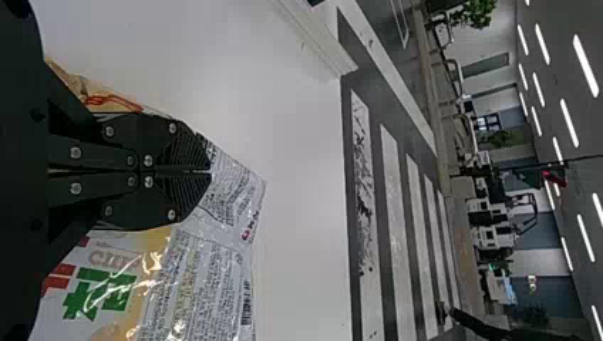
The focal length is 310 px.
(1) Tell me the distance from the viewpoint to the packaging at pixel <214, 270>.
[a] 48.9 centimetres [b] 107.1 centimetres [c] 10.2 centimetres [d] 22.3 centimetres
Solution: [d]
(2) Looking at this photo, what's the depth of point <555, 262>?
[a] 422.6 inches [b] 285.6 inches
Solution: [a]
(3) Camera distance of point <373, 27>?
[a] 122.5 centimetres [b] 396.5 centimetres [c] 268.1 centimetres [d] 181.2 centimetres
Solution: [b]
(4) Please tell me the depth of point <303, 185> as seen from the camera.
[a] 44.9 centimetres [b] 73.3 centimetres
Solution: [a]
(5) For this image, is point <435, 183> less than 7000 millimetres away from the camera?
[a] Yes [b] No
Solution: [a]
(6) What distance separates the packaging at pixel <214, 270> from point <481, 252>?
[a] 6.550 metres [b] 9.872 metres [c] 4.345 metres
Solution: [b]
